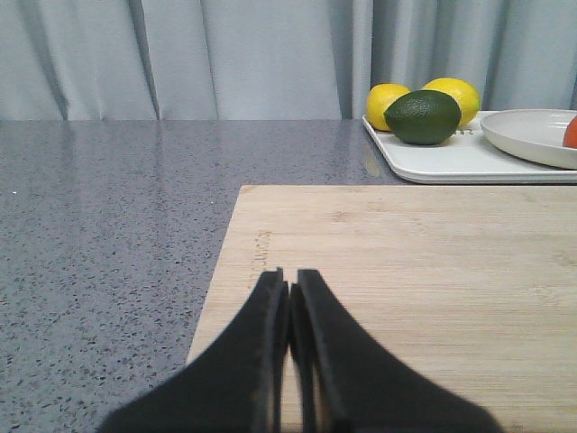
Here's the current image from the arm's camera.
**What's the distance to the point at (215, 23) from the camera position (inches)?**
Around 24.9 in.

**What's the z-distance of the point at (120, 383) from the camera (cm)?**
20.3 cm from the camera.

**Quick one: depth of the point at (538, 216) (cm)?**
33.0 cm.

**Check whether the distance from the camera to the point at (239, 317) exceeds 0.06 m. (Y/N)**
Y

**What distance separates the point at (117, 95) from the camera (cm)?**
66.1 cm.

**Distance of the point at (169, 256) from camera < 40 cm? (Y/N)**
Y

